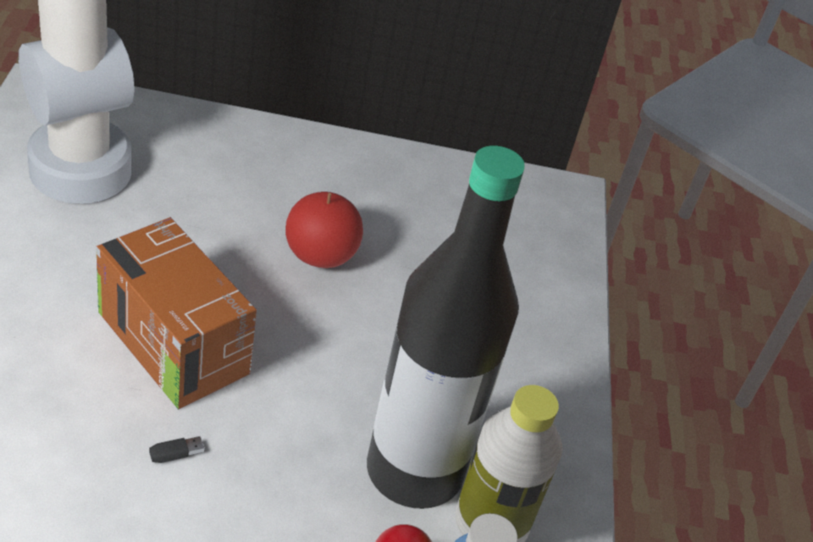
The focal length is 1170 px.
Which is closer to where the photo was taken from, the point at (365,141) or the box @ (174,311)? The box @ (174,311) is closer to the camera.
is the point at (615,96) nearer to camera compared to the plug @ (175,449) no
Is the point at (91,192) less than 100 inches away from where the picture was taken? yes
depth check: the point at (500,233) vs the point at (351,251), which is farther Farther: the point at (351,251)
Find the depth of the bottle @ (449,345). The depth is 29.2 inches.
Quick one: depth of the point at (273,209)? 42.3 inches or so.
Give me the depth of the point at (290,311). Looks like 38.8 inches.
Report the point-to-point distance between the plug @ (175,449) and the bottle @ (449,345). They're about 9.5 inches apart.
